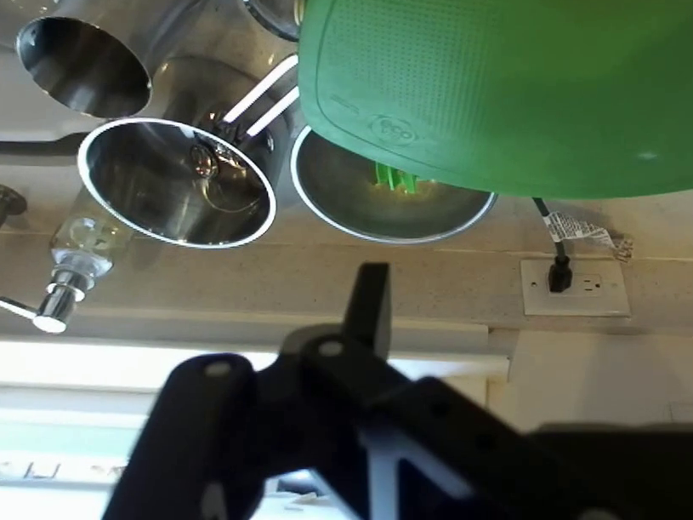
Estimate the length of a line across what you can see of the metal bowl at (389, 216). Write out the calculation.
Physical span ≈ 18.5 cm
Opposite edges: (291, 167), (465, 229)
Span in the image = √((465 - 291)² + (229 - 167)²) = 185 px
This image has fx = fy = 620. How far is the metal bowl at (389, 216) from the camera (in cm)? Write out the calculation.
Distance from the camera = focal length · physical span / span in the image = 620 · 18.5 / 185 = 62.0 cm
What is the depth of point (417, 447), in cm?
8.5
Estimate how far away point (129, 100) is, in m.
0.429
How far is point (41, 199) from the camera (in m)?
0.755
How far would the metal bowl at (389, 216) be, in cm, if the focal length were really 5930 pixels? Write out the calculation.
Distance from the camera = focal length · physical span / span in the image = 5930 · 18.5 / 185 = 593.0 cm
